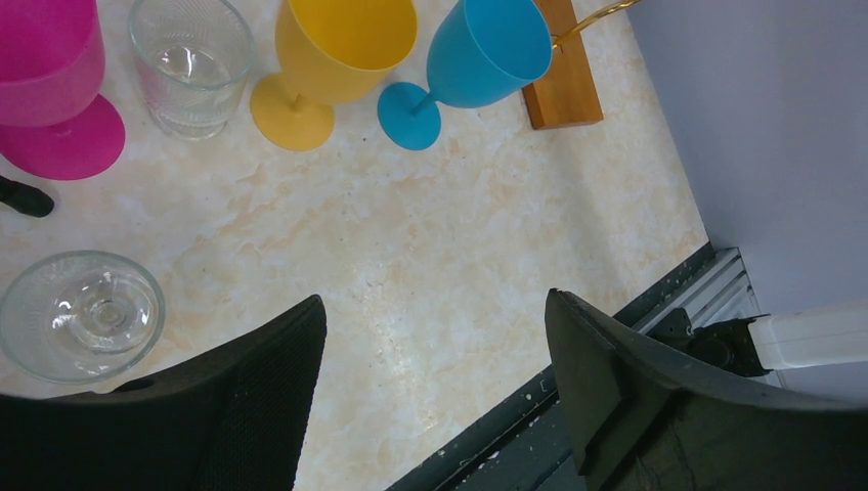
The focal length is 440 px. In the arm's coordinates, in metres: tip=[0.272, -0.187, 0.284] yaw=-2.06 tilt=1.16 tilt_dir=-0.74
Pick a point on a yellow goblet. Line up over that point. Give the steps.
Yellow goblet: at (338, 41)
Going straight down, the gripper lands at: (285, 328)
Offset right in the picture: about 0.000 m
Offset up in the picture: about 0.205 m
Picture right, in the arm's axes = (cos(yaw), sin(yaw)) = (cos(-2.06), sin(-2.06)) = (-0.470, -0.883)
Picture up, in the arm's axes = (-sin(yaw), cos(yaw)) = (0.883, -0.470)
Move = offset right * picture right + offset up * picture up = 0.000 * (-0.470, -0.883) + 0.205 * (0.883, -0.470) = (0.181, -0.096) m
Target = tip + move = (0.272, -0.187) + (0.181, -0.096) = (0.453, -0.283) m
Length of the move = sqrt(0.181^2 + (-0.096)^2) = 0.205 m
Lined up to begin with (within 0.02 m)? 0.205 >= 0.02, so no
